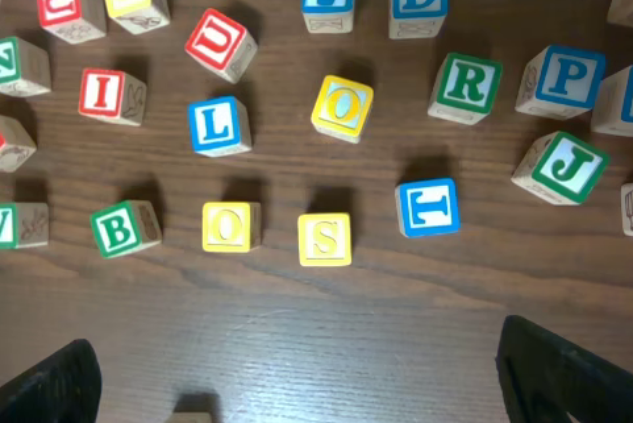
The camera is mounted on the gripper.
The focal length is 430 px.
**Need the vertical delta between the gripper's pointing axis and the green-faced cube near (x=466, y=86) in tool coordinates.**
1.4 inches up.

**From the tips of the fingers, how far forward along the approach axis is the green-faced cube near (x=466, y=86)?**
About 6.7 inches.

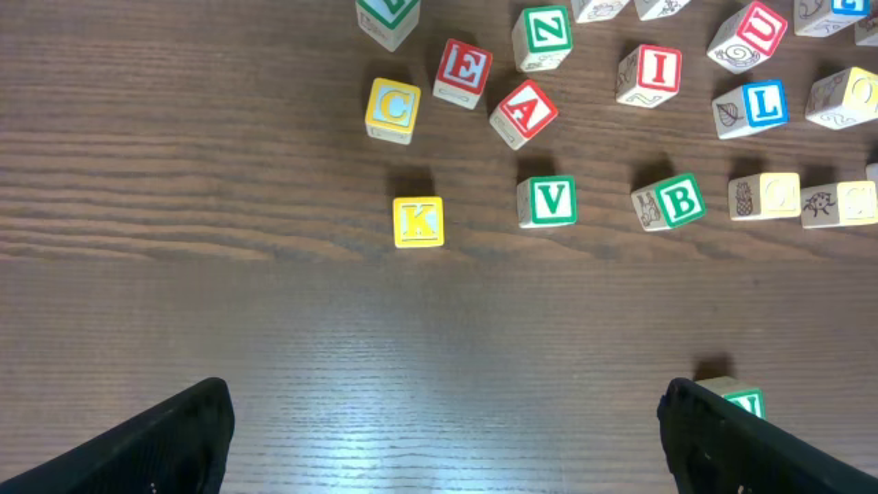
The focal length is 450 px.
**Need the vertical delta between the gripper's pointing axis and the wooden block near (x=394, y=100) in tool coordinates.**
1.3 inches up.

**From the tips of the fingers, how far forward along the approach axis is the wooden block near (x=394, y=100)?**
About 8.5 inches.

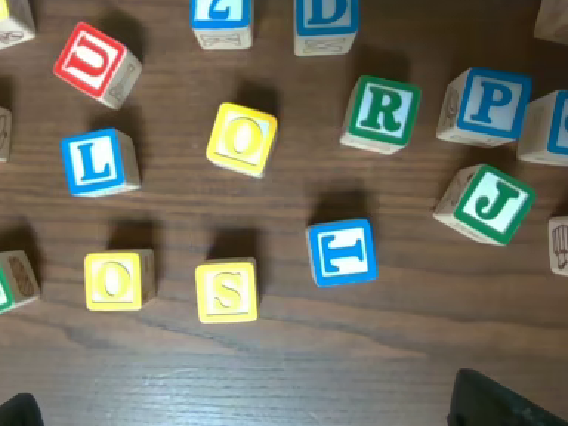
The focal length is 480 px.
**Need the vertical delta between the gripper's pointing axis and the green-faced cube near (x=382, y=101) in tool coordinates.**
1.5 inches up.

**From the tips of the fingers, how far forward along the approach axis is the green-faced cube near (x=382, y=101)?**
About 6.7 inches.

